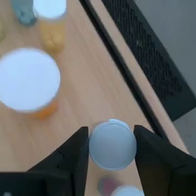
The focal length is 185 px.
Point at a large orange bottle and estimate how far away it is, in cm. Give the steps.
Pixel: (26, 82)
Endpoints: (21, 111), (30, 48)
Apparent size = √((30 − 21)² + (111 − 48)²) = 64 px
True size ≈ 4.5 cm
Depth = focal length × true size ÷ apparent size = 185 × 4.5 ÷ 64 = 13.0 cm
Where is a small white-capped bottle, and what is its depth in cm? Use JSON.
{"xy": [112, 144], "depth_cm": 9.9}
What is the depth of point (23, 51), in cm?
12.7
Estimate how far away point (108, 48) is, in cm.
22.2
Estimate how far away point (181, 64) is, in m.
1.244
